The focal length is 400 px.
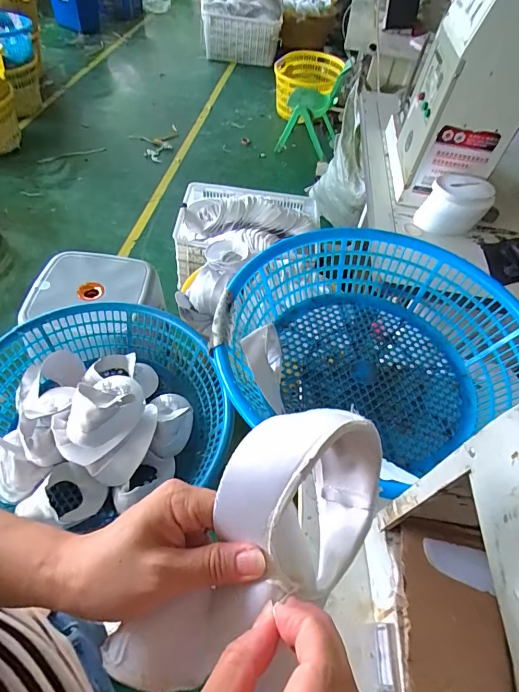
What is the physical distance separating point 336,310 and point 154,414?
1.402ft

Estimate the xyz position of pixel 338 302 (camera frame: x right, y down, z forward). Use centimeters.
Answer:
(16.5, -9.1, 83.9)

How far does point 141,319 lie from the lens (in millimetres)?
926

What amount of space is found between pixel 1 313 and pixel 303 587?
5.764 feet

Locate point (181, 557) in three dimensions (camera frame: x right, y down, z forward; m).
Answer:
(-0.044, 0.119, 0.231)

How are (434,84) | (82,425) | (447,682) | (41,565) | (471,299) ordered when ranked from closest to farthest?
1. (41,565)
2. (447,682)
3. (82,425)
4. (471,299)
5. (434,84)

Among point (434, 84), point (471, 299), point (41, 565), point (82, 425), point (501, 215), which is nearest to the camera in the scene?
point (41, 565)

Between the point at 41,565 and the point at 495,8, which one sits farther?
the point at 495,8

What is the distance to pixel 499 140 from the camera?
85.2 centimetres

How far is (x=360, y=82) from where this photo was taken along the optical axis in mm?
1674

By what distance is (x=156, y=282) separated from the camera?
1.136 meters

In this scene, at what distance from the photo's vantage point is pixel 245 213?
157.2 cm

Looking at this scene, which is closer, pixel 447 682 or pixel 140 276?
pixel 447 682

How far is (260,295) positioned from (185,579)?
577 millimetres

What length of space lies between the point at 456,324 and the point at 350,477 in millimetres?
617

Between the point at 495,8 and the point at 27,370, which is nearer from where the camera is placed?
the point at 495,8

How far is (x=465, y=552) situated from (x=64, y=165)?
2.600 meters

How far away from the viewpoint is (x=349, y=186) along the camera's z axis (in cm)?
179.4

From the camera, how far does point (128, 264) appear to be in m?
1.127

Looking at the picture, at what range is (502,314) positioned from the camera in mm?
733

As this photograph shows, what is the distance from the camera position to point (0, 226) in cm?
209.0

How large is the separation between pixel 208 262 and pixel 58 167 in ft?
5.161

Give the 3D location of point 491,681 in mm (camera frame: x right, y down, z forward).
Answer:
(238, 343, 427)
